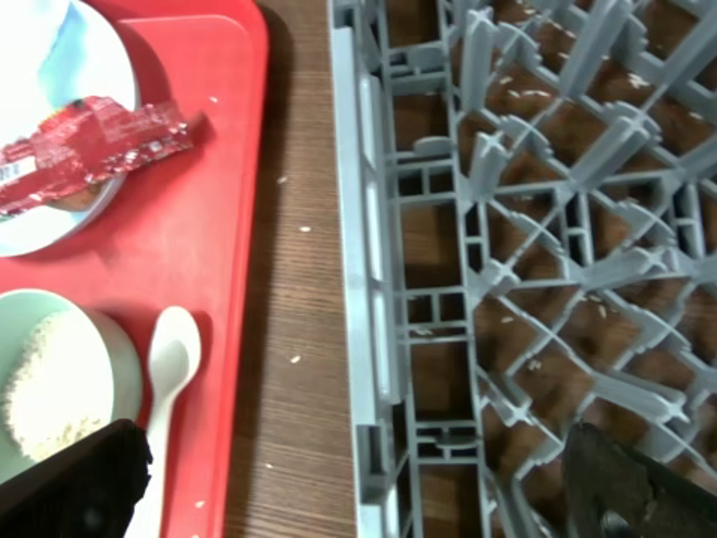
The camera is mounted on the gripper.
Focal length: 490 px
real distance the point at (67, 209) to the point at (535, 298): 297 millimetres
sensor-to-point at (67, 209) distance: 314 millimetres
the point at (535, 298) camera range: 265 millimetres
